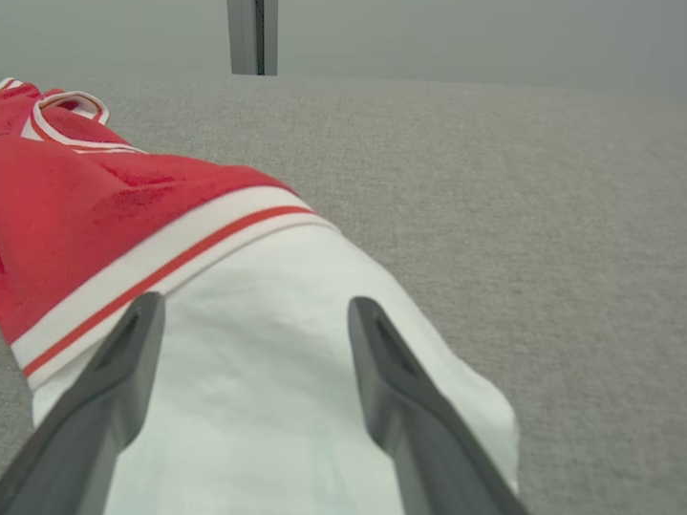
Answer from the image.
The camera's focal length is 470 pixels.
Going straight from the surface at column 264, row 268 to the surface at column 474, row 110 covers 238 millimeters.
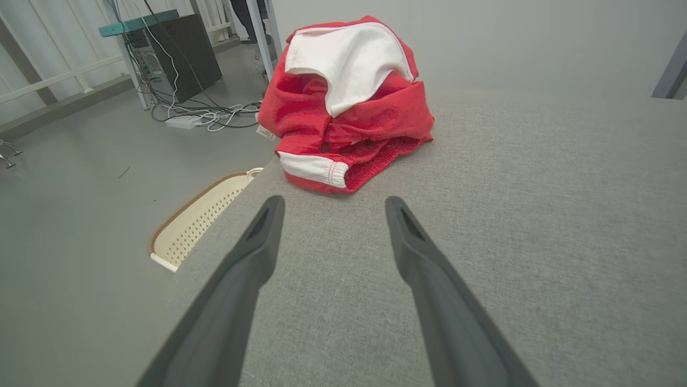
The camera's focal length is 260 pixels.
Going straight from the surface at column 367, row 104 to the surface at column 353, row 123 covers 24 millimeters.
